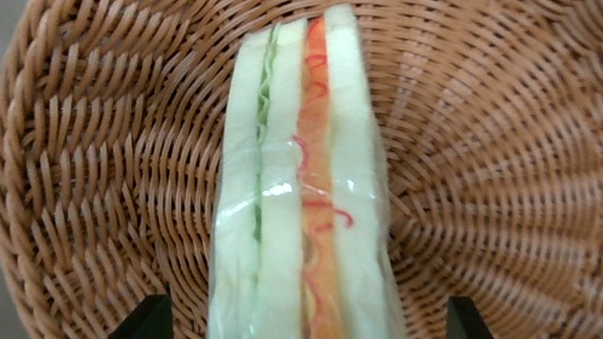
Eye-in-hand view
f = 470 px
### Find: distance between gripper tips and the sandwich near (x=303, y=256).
0.042 m.

